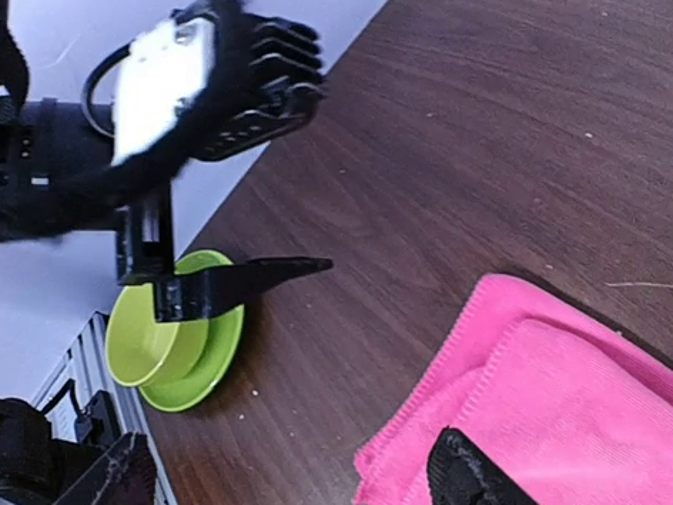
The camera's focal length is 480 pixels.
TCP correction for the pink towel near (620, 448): Right by 5.8 inches / down by 3.1 inches
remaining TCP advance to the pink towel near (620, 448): 1.5 inches
